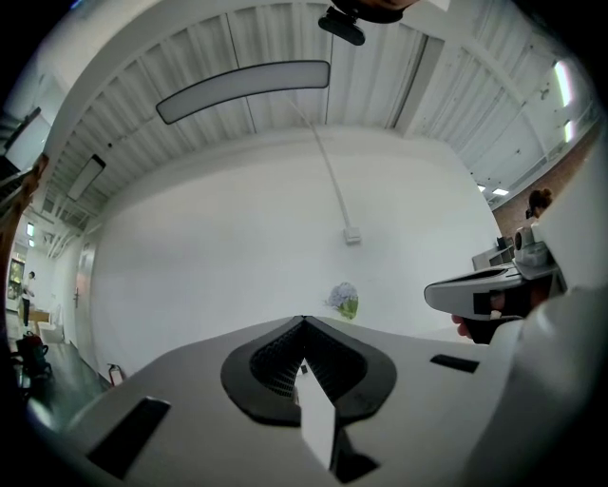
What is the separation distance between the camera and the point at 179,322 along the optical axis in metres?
0.65

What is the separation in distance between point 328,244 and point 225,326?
2.343 feet

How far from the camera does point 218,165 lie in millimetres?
1042

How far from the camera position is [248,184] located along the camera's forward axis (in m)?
0.95

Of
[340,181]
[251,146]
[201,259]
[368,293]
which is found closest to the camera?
[368,293]

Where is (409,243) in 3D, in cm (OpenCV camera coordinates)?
(66.3, -0.8, 77.2)

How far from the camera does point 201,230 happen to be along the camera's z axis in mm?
837

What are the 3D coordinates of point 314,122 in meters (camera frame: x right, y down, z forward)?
(0.117, -1.210, 1.156)

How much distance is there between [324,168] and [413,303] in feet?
3.45

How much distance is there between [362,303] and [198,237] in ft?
3.49

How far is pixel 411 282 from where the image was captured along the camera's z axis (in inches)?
27.39

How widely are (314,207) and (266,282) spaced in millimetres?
521

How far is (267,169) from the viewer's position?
0.99 m

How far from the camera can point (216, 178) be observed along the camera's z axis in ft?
3.24

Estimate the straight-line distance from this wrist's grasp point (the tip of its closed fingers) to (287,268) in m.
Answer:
0.65

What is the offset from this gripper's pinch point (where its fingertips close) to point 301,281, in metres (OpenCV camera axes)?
(-0.015, 0.131, 0.615)

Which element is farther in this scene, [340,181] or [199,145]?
[199,145]

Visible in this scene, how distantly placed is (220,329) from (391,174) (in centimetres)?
155.0

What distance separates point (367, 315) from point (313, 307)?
10.92 inches

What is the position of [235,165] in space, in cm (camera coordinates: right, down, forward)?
(-55.6, -65.9, 102.5)

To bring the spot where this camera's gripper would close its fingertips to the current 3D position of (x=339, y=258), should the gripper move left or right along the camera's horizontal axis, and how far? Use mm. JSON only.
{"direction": "right", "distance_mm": 189}

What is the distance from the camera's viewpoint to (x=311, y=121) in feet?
3.75

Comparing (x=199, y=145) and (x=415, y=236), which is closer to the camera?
(x=415, y=236)

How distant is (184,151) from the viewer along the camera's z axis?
3.726 ft

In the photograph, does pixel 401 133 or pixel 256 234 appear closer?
pixel 256 234

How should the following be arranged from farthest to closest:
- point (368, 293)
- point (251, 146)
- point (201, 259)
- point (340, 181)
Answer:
1. point (251, 146)
2. point (340, 181)
3. point (201, 259)
4. point (368, 293)

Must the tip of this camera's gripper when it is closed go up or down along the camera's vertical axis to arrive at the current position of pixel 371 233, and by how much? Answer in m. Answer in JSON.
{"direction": "up", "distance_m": 0.123}
